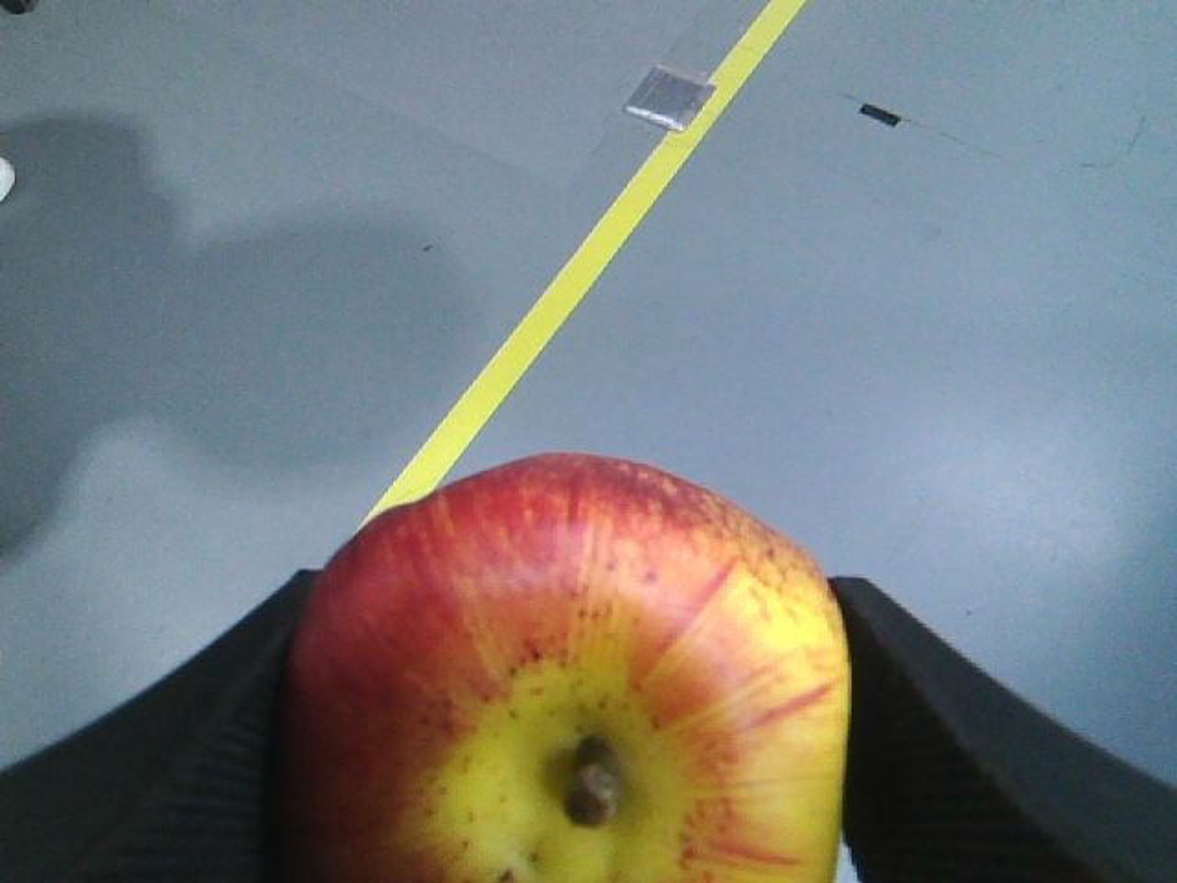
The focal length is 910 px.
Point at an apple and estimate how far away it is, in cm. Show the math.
Position in the image: (565, 672)
Edges: (287, 668), (846, 668)
Size in the image = 846 - 287 = 559 px
Real size ≈ 6.1 cm
Distance = focal length × real size / size in the image = 910 × 6.1 / 559 = 9.9 cm
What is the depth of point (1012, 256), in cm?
130.3
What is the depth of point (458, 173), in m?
1.492
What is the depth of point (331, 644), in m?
0.097
